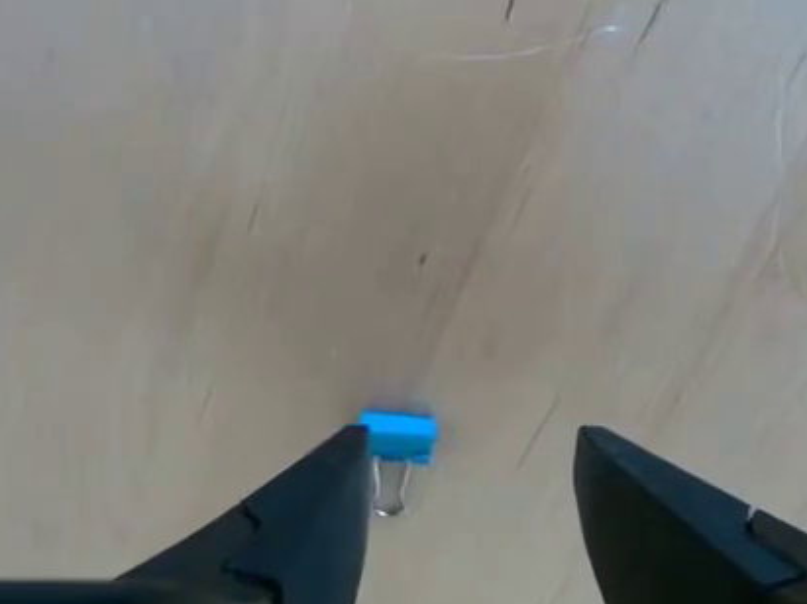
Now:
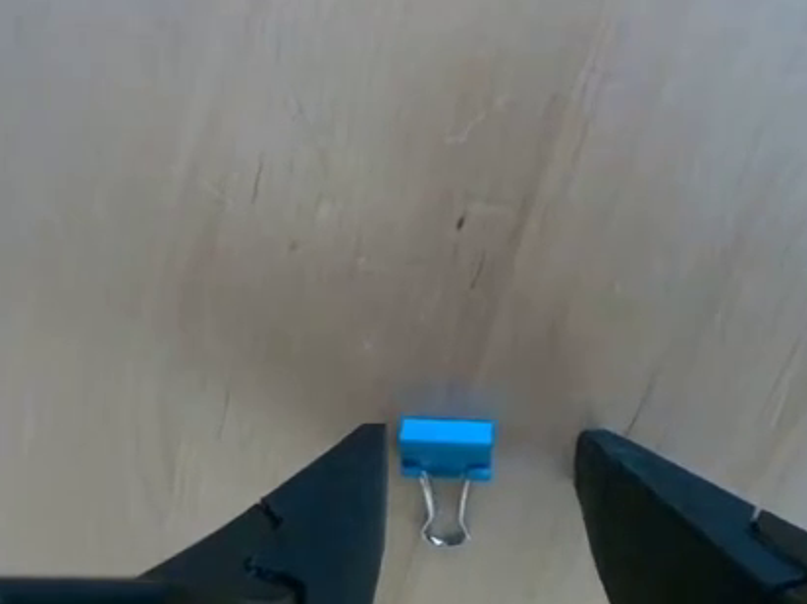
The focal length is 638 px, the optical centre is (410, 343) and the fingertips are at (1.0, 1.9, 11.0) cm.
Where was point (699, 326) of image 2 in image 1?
[596, 347]
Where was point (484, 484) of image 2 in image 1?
[425, 467]
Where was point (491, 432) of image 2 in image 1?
[434, 426]
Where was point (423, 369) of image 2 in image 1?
[382, 371]
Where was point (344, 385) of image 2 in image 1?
[314, 384]
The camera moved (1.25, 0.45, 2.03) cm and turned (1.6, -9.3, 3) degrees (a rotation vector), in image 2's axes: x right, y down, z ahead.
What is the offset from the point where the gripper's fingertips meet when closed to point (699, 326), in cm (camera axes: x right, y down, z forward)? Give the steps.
Same point in image 1: (596, 347)
Lens distortion: small
Corrected for the turn = (596, 347) rotated by (-1.6, 9.3, -3) degrees = (716, 352)
Parallax in y = 352 − 326 = 26 px
Pixels from centre = 352 − 343 = 9 px
Depth = (focal length × move down − pixels from centre × move ahead) ÷ parallax = (638 × 0.45 − 9 × 2.03) ÷ 26 = (287.1 − 18.27) ÷ 26 = 268.83 ÷ 26 = 10.3 cm
Right of the camera = (x − centre x) × depth ÷ focal length = (699 − 410) × 10.3 ÷ 638 = 4.7 cm
Down from the camera = (y − centre y) × depth ÷ focal length = (326 − 343) × 10.3 ÷ 638 = -0.3 cm
From the fingertips = (right, down, depth) − fingertips = (4.7, -0.3, 10.3) − (1.0, 1.9, 11.0) = (3.7, -2.2, -0.7) cm
Is that point where the fingertips would close? no
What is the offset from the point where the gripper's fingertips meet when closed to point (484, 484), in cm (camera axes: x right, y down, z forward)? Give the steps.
Same point in image 1: (425, 467)
Lens distortion: small
Corrected for the turn = (425, 467) rotated by (-1.6, 9.3, -3) degrees = (537, 484)
Parallax in x = 537 − 484 = 53 px
Pixels from centre = 537 − 410 = 127 px
Depth = (focal length × move right − pixels from centre × move ahead) ÷ parallax = (638 × 1.25 − 127 × 2.03) ÷ 53 = (797.5 − 257.81) ÷ 53 = 539.69 ÷ 53 = 10.2 cm
Right of the camera = (x − centre x) × depth ÷ focal length = (484 − 410) × 10.2 ÷ 638 = 1.2 cm
Down from the camera = (y − centre y) × depth ÷ focal length = (484 − 343) × 10.2 ÷ 638 = 2.3 cm
From the fingertips = (right, down, depth) − fingertips = (1.2, 2.3, 10.2) − (1.0, 1.9, 11.0) = (0.2, 0.4, -0.8) cm
Is that point where the fingertips would close? yes
